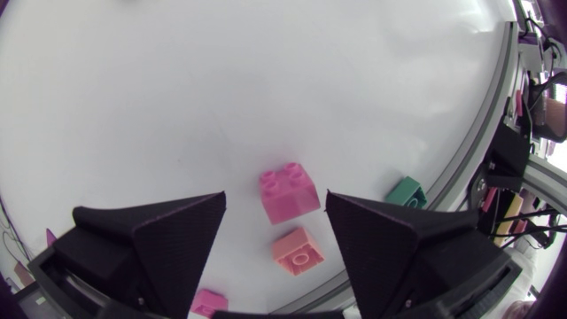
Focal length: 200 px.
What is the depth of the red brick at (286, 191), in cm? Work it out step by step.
True size ≈ 3.1 cm
Edge pixels: (262, 201), (313, 182)
Apparent size = sqrt((313 - 262)^2 + (201 - 182)^2) = 54 px
Distance from the camera = focal length * true size / apparent size = 200 * 3.1 / 54 = 11.5 cm
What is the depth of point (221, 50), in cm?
11.2
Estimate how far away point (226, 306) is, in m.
0.158
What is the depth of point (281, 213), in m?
0.111
